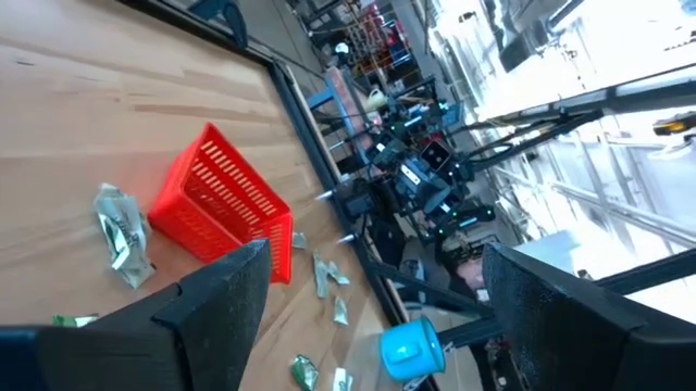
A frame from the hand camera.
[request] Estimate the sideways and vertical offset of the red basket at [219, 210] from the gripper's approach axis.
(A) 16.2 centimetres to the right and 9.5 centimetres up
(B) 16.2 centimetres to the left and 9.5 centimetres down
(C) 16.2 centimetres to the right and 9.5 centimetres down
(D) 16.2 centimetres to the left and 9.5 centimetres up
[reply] B
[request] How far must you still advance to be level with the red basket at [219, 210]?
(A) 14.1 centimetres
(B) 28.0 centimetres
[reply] B
